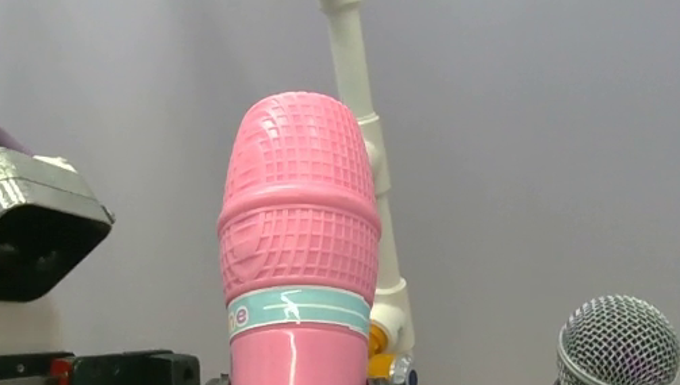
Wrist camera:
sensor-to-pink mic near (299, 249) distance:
4.9 inches
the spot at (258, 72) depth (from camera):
28.1 inches
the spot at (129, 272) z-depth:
23.6 inches
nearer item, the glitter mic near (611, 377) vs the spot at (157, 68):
The glitter mic near (611, 377)
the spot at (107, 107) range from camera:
22.6 inches
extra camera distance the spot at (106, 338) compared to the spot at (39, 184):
16.4 inches
